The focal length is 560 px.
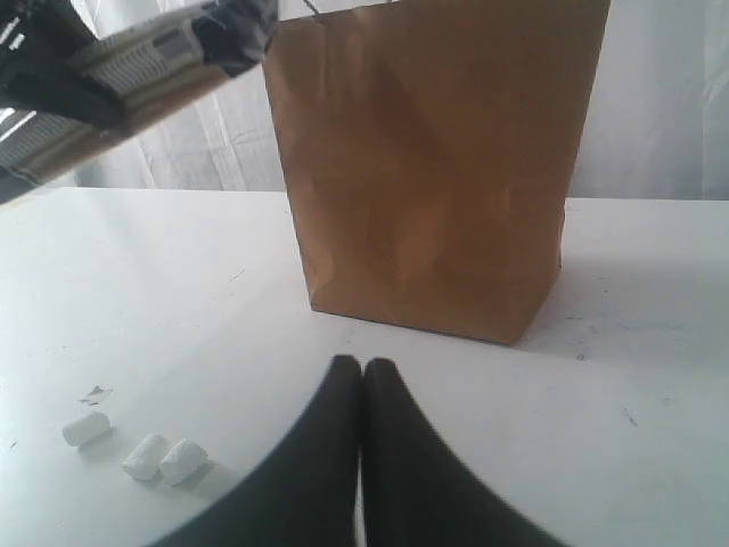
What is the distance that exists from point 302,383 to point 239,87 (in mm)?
699

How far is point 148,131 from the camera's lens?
3.967 feet

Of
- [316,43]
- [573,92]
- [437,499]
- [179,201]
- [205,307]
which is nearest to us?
[437,499]

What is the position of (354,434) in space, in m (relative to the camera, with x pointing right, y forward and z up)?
(-0.001, 0.088, -0.029)

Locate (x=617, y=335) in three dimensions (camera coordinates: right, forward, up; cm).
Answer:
(20.6, 45.8, -6.9)

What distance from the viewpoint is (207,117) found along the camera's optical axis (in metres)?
1.10

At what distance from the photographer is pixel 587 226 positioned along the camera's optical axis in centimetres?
64.6

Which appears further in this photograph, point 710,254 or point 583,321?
point 710,254

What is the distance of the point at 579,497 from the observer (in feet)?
1.09

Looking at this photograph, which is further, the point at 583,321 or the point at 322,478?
the point at 583,321

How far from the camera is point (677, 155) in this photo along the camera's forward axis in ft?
2.30

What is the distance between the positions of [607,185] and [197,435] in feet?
1.98

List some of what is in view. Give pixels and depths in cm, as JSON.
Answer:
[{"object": "bag", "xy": [439, 158], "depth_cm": 42.7}]

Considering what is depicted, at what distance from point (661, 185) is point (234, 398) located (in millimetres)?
589

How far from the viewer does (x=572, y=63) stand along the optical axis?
370 millimetres

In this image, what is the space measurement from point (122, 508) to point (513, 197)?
1.159 ft

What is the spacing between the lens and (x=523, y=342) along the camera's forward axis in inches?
18.60

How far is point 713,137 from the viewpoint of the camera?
2.206 ft
